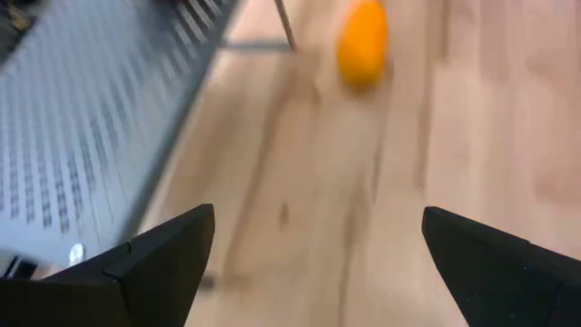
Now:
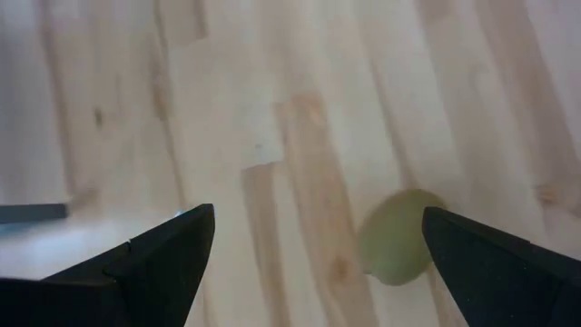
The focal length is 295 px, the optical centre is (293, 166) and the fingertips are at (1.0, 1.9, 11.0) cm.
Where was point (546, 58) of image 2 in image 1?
out of view
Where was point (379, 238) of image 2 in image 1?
out of view
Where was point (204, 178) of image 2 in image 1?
out of view
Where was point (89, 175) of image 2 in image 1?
[250, 264]
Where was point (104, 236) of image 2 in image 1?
out of view
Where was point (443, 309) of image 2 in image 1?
out of view
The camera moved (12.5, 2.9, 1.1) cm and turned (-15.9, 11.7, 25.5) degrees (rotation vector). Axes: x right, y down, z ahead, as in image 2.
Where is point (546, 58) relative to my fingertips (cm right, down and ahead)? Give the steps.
In image 1: out of view, so can't triangulate
Depth ≈ 22.0 cm
Right of the camera ≈ 19.2 cm
Down from the camera ≈ -8.1 cm
From the fingertips = (right, down, depth) − fingertips = (19.2, -8.1, 22.0) − (1.0, 1.9, 11.0) = (18.2, -10.0, 11.0) cm
Between the fingers? no
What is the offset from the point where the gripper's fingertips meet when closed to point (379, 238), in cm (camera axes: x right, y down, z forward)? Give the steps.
In image 1: out of view, so can't triangulate
Depth ≈ 22.4 cm
Right of the camera = (x − centre x) × depth ÷ focal length = (379 − 293) × 22.4 ÷ 295 = 6.5 cm
Down from the camera = (y − centre y) × depth ÷ focal length = (238 − 166) × 22.4 ÷ 295 = 5.5 cm
From the fingertips = (right, down, depth) − fingertips = (6.5, 5.5, 22.4) − (1.0, 1.9, 11.0) = (5.5, 3.6, 11.4) cm
Between the fingers? no
